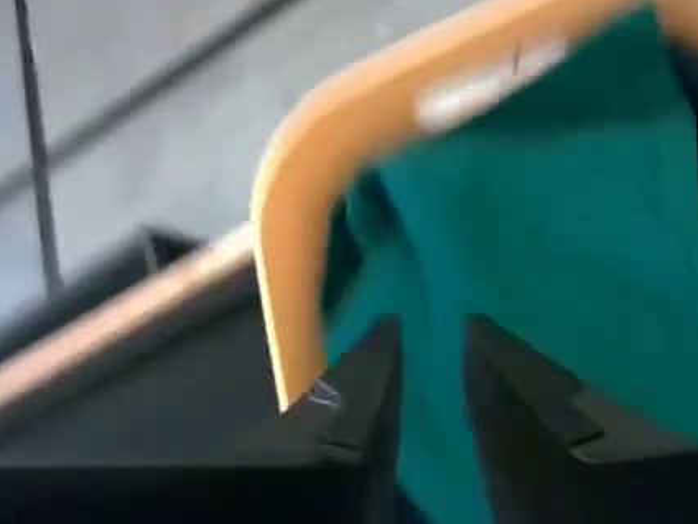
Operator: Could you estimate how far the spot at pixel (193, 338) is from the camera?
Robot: Roughly 0.356 m.
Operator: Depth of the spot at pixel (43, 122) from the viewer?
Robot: Its depth is about 2.062 m.
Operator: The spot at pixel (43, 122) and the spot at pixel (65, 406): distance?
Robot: It's about 2.006 m.
